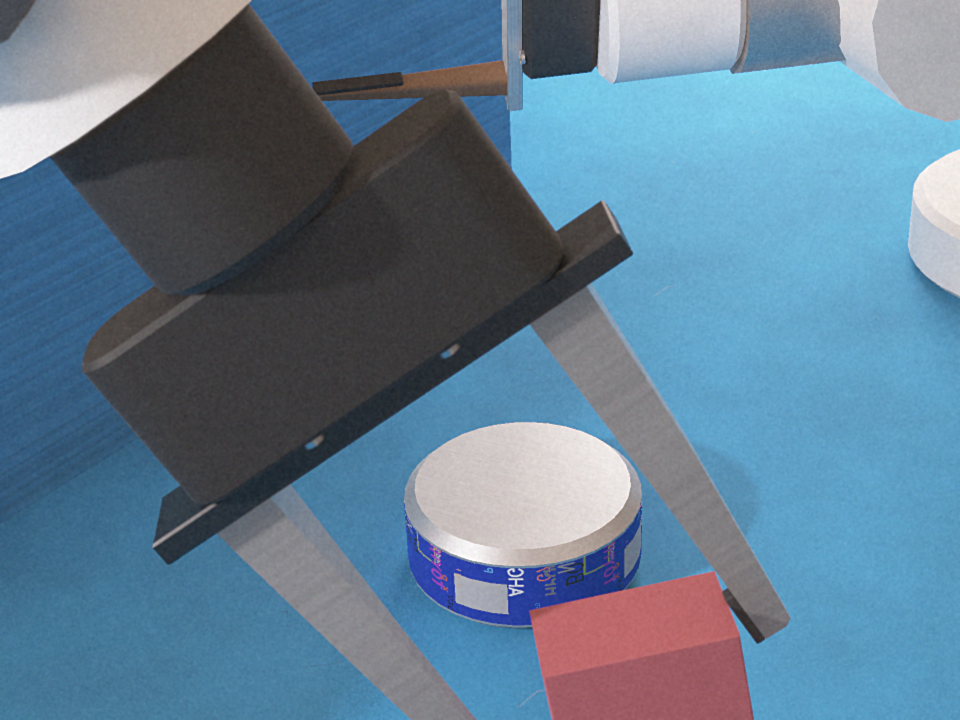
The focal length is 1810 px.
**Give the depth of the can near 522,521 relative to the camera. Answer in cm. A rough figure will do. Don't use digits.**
Sixty-three centimetres.

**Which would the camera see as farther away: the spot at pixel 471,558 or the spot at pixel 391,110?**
The spot at pixel 391,110.

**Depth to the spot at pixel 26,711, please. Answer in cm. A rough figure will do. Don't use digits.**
Sixty-one centimetres.

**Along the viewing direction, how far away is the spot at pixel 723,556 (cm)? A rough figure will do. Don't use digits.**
Forty centimetres.

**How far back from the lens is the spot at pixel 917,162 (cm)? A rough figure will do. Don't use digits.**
Ninety-three centimetres.

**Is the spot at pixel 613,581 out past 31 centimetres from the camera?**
Yes.

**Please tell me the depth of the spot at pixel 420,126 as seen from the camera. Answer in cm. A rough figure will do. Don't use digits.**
Thirty-five centimetres.

